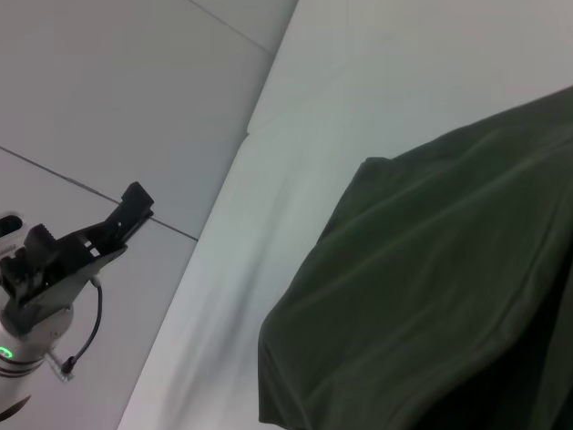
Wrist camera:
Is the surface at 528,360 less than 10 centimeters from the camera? nope
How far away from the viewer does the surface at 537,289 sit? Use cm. around 25.5 centimeters
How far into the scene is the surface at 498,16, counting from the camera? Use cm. around 42.9 centimeters
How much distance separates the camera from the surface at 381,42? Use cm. around 62.3 centimeters
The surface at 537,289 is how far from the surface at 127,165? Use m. around 0.762 meters
